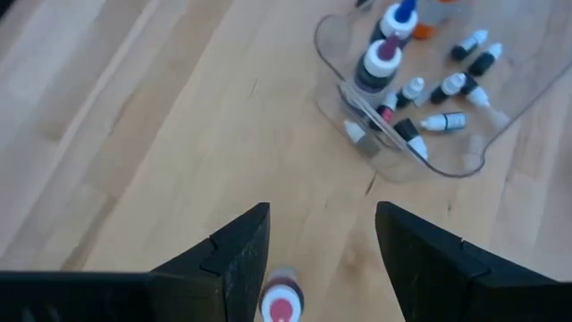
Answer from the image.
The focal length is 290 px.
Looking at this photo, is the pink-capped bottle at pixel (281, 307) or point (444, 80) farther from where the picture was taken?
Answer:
Point (444, 80).
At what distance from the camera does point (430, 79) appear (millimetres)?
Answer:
347 millimetres.
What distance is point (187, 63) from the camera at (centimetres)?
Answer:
34.0 centimetres.
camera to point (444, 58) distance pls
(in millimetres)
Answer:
354 millimetres.
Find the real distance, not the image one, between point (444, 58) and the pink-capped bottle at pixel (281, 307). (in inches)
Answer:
13.4 inches.
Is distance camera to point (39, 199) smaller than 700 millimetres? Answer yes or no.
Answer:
Yes.
